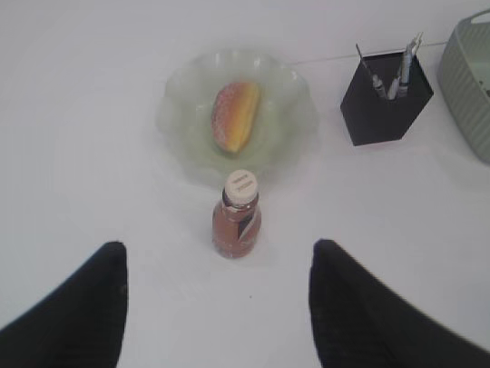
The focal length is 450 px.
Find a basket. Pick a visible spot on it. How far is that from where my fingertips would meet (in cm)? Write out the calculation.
Where the fingertips would meet: pixel (219, 272), depth ~ 12.0 cm
Basket: pixel (469, 70), depth ~ 60.0 cm
Ahead = object depth - fingertip depth = 60.0 - 12.0 = 48.0 cm
Right of the fingertips ~ 34.1 cm
Down from the fingertips ~ -14.4 cm
Total distance = sqrt(ahead**2 + right**2 + down**2) = sqrt(48.0**2 + 34.1**2 + (-14.4)**2) = 60.6 cm
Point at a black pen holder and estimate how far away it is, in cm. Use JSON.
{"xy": [375, 119], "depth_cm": 58.4}
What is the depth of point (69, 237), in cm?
57.9
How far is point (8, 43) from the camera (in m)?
0.744
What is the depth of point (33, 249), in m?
0.572
